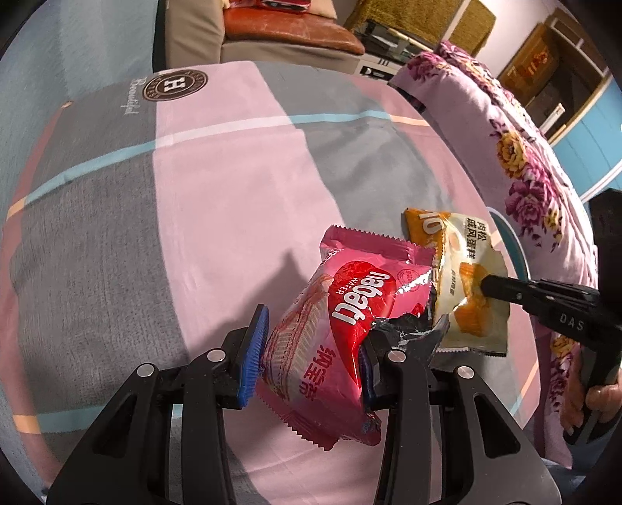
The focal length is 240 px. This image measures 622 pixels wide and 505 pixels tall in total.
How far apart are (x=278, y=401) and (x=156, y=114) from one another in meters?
0.262

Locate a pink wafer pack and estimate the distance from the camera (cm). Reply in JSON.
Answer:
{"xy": [342, 310], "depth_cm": 9.0}

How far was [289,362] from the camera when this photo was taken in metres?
0.084

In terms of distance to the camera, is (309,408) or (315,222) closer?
(309,408)

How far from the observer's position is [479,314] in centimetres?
14.6

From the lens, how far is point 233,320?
132 mm

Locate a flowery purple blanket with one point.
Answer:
(521,163)

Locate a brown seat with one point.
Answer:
(287,28)

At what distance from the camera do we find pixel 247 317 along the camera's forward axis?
0.444ft

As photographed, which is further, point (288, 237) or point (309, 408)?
point (288, 237)

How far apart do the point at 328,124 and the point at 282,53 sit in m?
0.870

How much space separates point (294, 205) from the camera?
17.5cm

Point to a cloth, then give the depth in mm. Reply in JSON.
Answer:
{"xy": [218, 202], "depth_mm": 159}

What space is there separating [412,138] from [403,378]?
0.305 meters

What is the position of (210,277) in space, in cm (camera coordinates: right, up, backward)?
(-5.8, -1.5, -13.9)

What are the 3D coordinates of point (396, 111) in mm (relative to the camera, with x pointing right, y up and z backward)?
(138, 212, -294)

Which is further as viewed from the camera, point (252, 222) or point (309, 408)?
point (252, 222)

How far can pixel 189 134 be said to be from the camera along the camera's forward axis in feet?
0.580

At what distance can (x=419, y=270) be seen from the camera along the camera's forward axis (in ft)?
0.349

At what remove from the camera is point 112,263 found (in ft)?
0.396

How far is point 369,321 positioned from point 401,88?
85.0 centimetres
